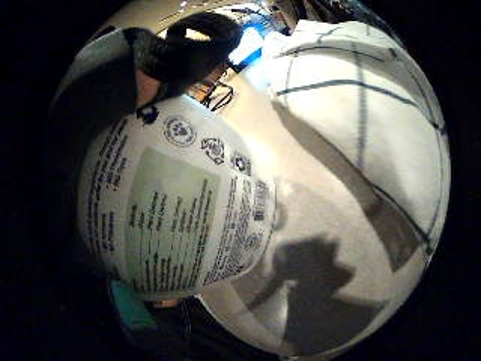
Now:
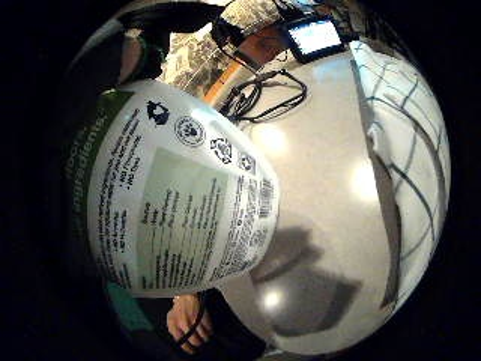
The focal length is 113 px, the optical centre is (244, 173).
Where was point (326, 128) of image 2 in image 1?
[244, 110]
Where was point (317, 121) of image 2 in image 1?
[238, 108]
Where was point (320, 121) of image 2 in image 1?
[240, 107]
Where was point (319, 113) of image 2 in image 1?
[240, 103]
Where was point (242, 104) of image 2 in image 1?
hidden
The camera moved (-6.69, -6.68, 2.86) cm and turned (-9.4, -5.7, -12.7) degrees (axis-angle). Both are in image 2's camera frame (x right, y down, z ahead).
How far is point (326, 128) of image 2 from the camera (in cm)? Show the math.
Match in image 1: (244, 110)
Lens distortion: too large to triangulate
Estimated depth: about 12.1 cm
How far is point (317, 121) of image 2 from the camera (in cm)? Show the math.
Match in image 1: (238, 108)
Lens distortion: too large to triangulate
Estimated depth: about 13.2 cm
